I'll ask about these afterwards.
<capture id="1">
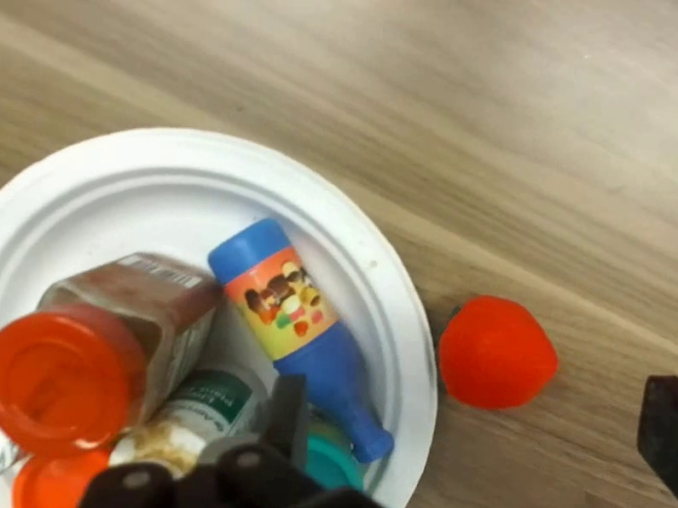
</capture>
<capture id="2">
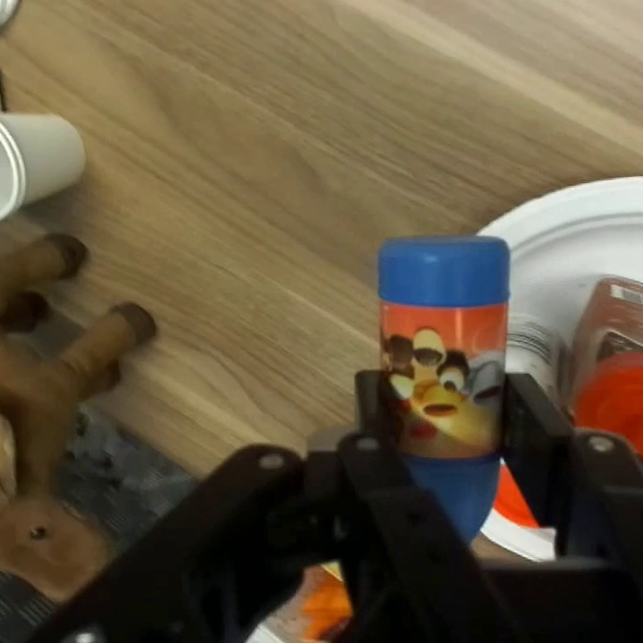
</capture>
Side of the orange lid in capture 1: left.
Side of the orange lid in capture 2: right.
